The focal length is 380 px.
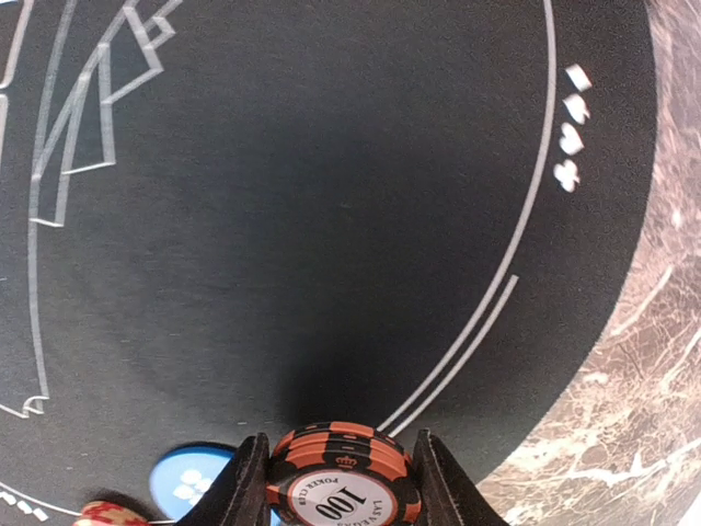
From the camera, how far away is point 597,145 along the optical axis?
0.10m

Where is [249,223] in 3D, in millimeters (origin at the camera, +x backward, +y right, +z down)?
(-95, -24, -10)

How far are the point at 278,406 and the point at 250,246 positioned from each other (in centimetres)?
4.9

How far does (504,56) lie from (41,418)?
0.20 metres

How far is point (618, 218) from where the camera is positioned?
103 millimetres

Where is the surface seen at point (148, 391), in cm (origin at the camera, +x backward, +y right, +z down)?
(-10.3, -6.0, 4.0)

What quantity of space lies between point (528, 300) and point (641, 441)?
12.5 centimetres

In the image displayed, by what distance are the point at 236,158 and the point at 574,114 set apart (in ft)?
0.33

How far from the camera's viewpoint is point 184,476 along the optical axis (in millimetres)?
106

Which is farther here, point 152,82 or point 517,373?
point 517,373

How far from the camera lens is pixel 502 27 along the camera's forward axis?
8.8 centimetres

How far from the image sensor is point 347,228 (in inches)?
3.82

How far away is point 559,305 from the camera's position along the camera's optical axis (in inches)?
4.23

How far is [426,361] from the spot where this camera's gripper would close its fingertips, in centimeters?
3.7

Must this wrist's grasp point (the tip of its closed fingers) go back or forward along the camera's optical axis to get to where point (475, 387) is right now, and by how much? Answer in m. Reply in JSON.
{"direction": "forward", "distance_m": 0.017}

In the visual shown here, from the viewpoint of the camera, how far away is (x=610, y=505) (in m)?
0.14

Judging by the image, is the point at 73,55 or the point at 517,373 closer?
the point at 73,55

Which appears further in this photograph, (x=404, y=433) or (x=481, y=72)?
(x=404, y=433)

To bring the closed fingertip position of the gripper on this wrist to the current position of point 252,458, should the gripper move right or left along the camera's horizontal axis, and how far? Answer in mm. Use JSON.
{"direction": "left", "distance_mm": 21}

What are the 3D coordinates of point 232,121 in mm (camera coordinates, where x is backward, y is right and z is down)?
(-89, -28, -36)

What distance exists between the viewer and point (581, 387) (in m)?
0.12

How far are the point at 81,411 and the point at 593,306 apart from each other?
182mm

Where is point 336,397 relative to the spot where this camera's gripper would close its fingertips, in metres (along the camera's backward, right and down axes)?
(-0.014, -0.001, -0.012)

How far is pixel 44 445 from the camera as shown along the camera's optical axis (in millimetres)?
105

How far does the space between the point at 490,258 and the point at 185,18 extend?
109 millimetres
